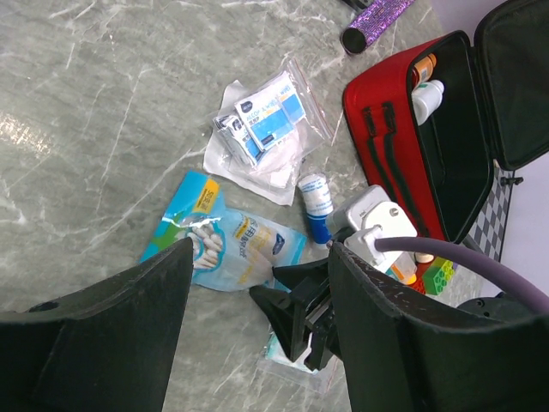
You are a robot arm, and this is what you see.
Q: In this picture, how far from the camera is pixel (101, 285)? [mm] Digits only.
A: 92
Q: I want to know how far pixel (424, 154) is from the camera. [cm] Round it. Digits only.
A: 39
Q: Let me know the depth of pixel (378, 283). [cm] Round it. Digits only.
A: 10
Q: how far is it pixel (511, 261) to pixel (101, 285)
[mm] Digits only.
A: 935
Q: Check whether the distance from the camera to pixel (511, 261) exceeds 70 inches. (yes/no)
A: no
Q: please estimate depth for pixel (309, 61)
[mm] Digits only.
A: 394
